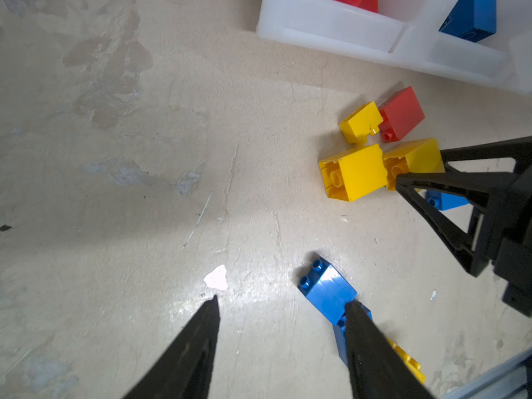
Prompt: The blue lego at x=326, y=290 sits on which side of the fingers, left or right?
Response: right

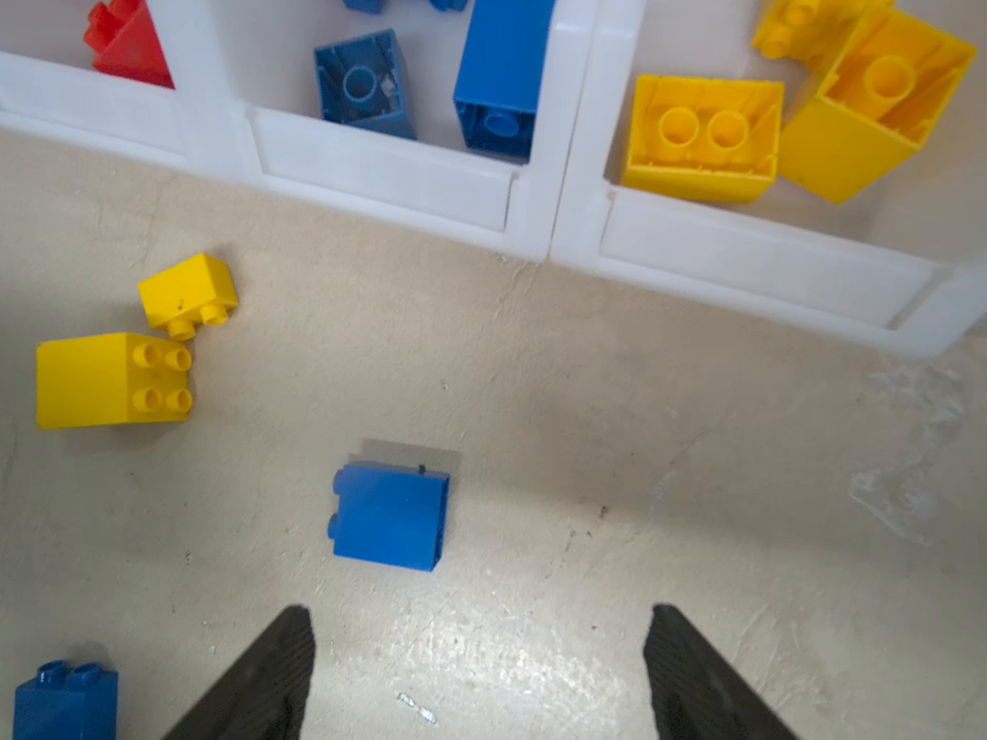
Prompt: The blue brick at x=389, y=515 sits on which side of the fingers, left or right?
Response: left

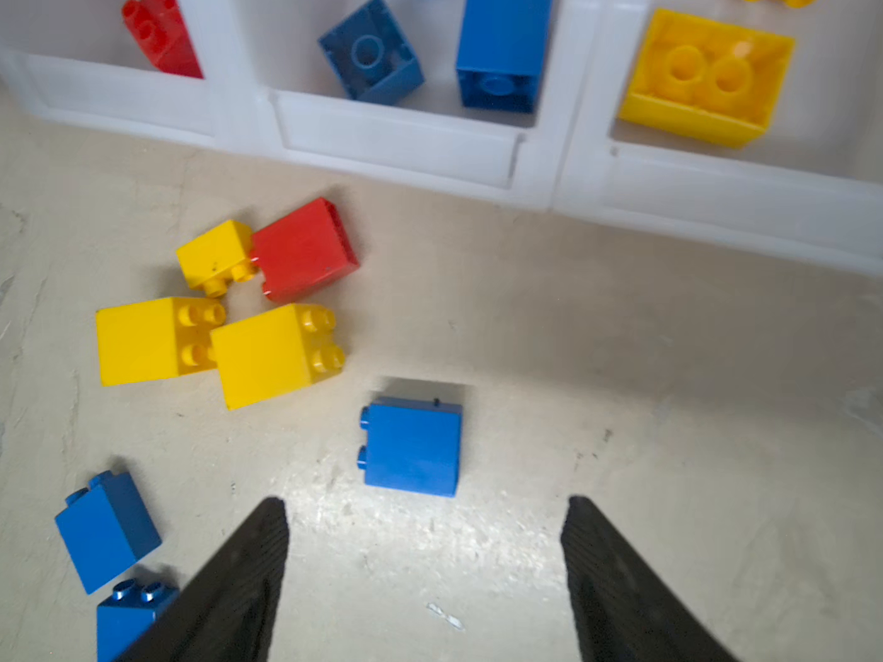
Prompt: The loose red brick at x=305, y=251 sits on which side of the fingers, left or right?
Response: left

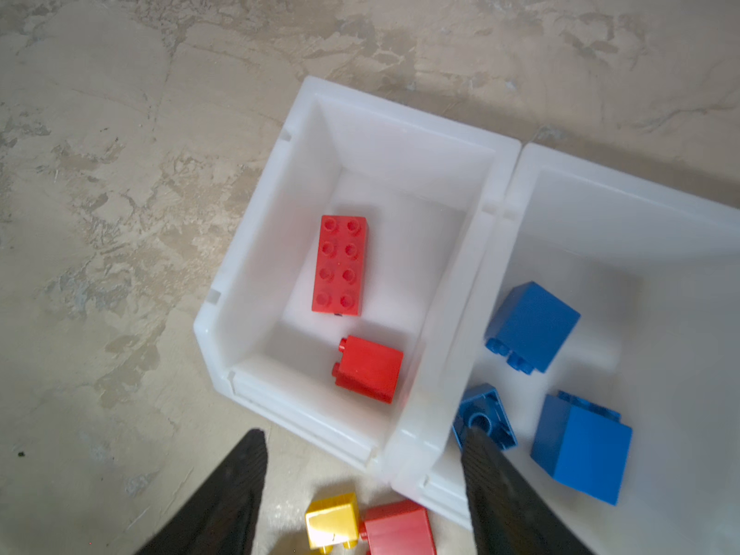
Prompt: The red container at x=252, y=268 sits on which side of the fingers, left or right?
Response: left

